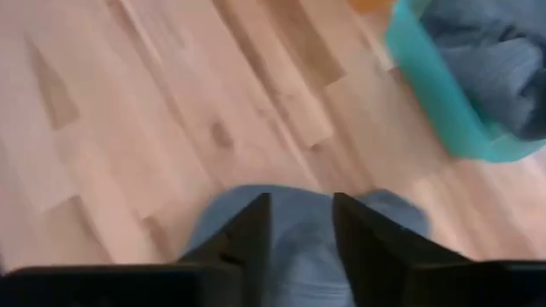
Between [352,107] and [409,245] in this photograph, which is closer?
[409,245]

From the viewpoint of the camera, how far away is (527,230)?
0.29 m

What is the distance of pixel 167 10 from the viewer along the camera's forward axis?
0.31 metres

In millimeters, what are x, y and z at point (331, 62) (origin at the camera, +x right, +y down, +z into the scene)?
(64, -99, 306)

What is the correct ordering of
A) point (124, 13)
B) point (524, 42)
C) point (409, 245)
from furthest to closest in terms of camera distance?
point (124, 13), point (524, 42), point (409, 245)

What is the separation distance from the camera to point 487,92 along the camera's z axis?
249mm

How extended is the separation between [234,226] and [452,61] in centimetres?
28.4

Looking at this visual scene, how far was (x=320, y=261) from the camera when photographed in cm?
23.1

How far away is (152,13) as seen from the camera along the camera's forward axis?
0.31m

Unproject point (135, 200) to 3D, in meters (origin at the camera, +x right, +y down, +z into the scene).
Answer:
(-0.137, 0.047, 0.287)

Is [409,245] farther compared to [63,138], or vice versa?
[63,138]

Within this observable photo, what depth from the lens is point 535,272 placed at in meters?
0.04

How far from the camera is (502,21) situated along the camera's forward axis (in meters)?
0.28

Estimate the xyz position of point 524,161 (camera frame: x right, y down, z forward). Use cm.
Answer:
(27.7, 0.9, 30.1)

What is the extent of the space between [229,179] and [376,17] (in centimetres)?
24.0

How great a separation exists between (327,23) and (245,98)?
12.3cm

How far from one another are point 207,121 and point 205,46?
0.266ft

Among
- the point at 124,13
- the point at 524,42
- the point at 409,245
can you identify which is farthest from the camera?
the point at 124,13

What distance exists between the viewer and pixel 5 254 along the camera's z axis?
278 millimetres

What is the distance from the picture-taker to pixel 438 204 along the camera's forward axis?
0.967ft

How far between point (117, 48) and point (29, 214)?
187 millimetres

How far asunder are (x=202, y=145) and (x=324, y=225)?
0.473ft
